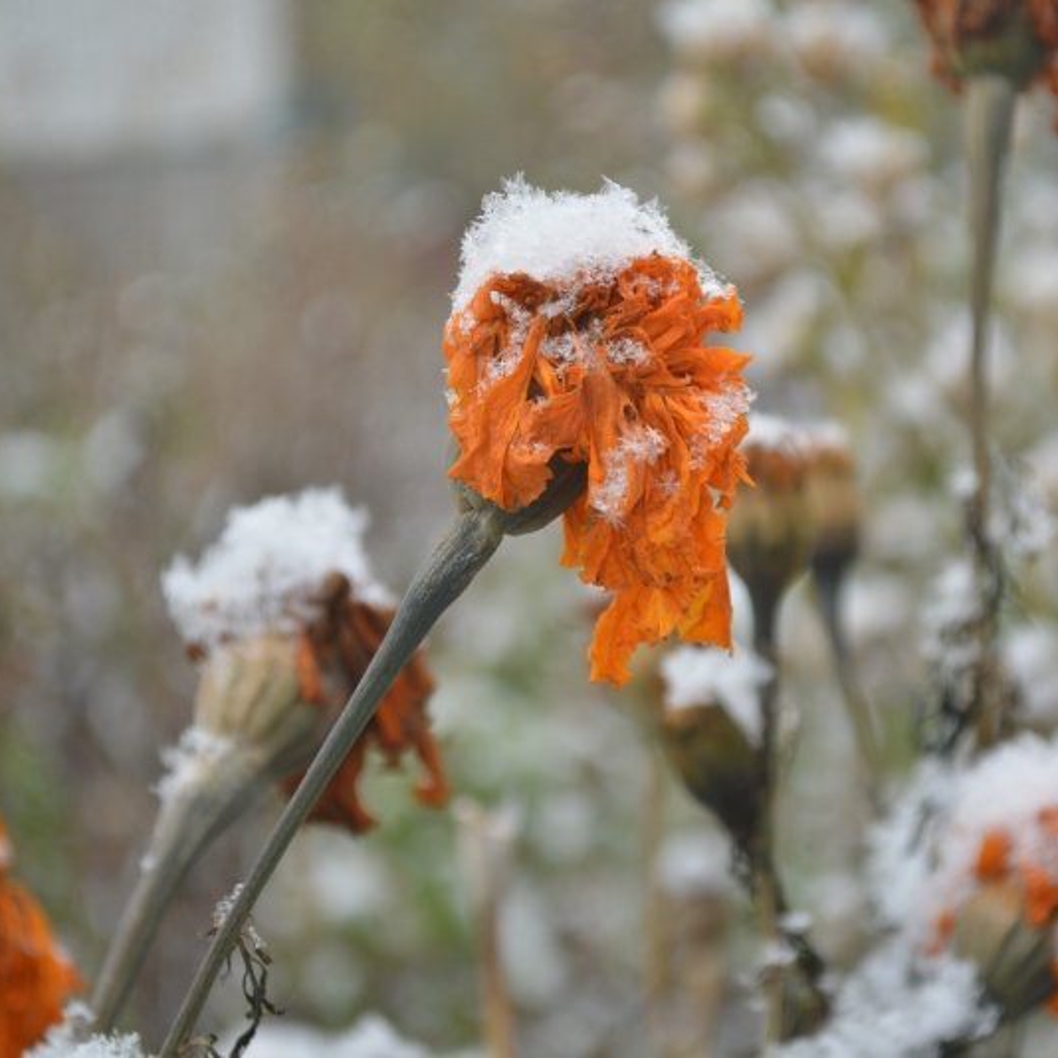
The range from the camera to the thick stem @ (981, 246) is 384 mm.
The distance from the camera to the point at (347, 625) is 345 mm.
Of the two, the flower head @ (603, 403) and the point at (835, 537), the one nearest the camera is the flower head @ (603, 403).
The estimated depth of the point at (211, 591) from the camera is 347 mm.
The range from the camera to the point at (520, 230) is 288 mm.
